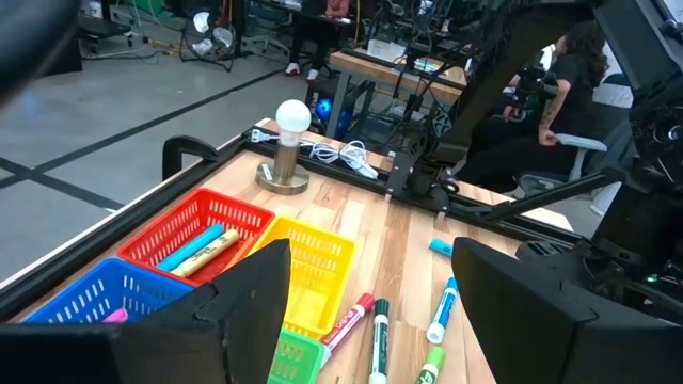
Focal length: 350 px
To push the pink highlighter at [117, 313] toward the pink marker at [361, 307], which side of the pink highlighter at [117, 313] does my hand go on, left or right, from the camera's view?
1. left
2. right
1
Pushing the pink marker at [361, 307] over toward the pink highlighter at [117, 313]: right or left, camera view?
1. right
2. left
2
